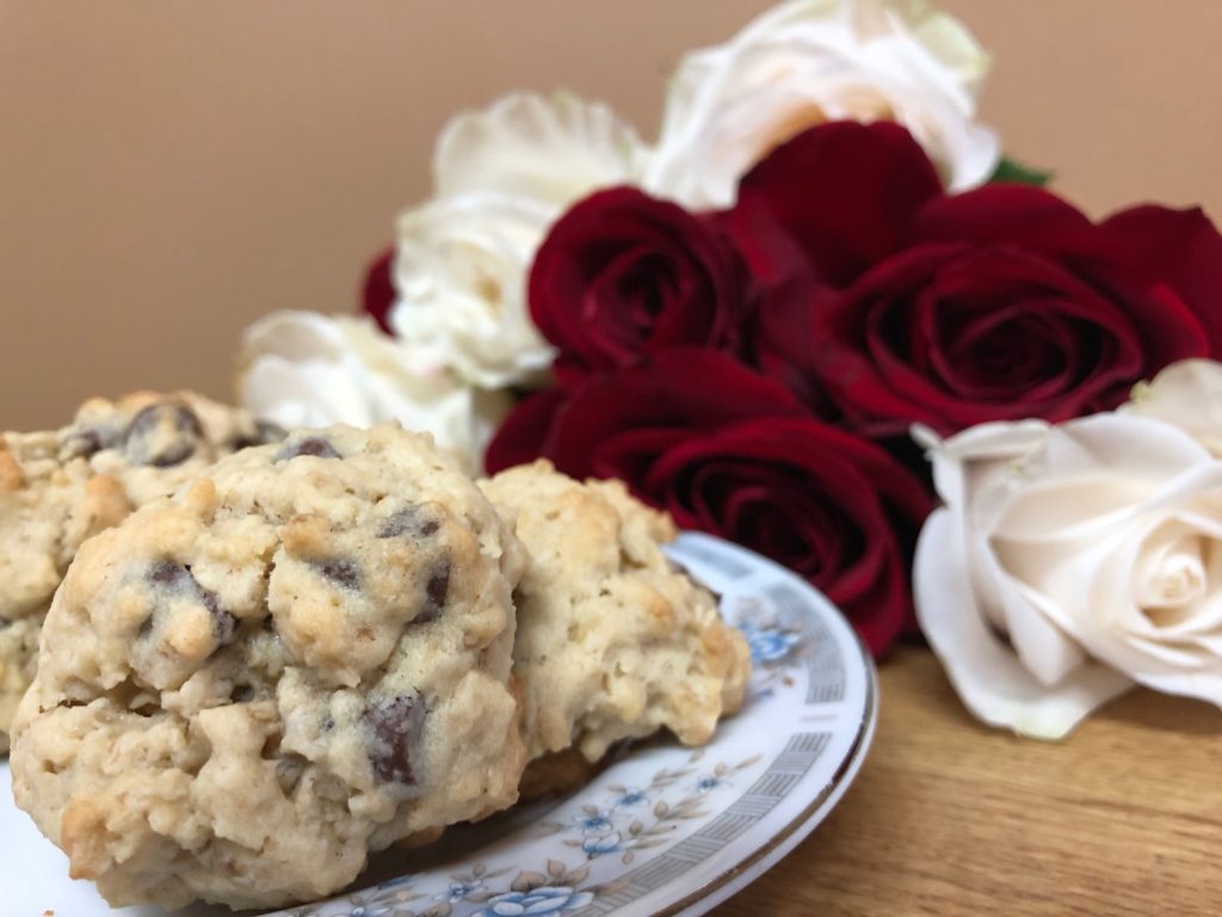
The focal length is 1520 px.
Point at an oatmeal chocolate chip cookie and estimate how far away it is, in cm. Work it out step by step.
Pixel: (609, 622)
Edges: (536, 463), (684, 743)
Size in the image = √((684 − 536)² + (743 − 463)²) = 317 px
True size ≈ 4.7 cm
Distance = focal length × true size / size in the image = 1520 × 4.7 / 317 = 22.5 cm
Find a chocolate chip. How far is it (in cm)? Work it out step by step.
Pixel: (196, 592)
Edges: (153, 565), (236, 633)
Size in the image = √((236 − 153)² + (633 − 565)²) = 107 px
True size ≈ 1.4 cm
Distance = focal length × true size / size in the image = 1520 × 1.4 / 107 = 19.9 cm
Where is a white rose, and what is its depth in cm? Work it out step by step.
Pixel: (498, 232)
Edges: (431, 365), (563, 94)
Size in the image = √((563 − 431)² + (365 − 94)²) = 301 px
True size ≈ 7.3 cm
Distance = focal length × true size / size in the image = 1520 × 7.3 / 301 = 36.9 cm
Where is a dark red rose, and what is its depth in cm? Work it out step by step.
Pixel: (739, 471)
Edges: (544, 394), (907, 548)
Size in the image = √((907 − 544)² + (548 − 394)²) = 394 px
True size ≈ 7.5 cm
Distance = focal length × true size / size in the image = 1520 × 7.5 / 394 = 28.9 cm
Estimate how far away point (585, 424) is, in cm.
30.5
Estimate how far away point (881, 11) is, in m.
0.331
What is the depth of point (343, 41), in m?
0.454
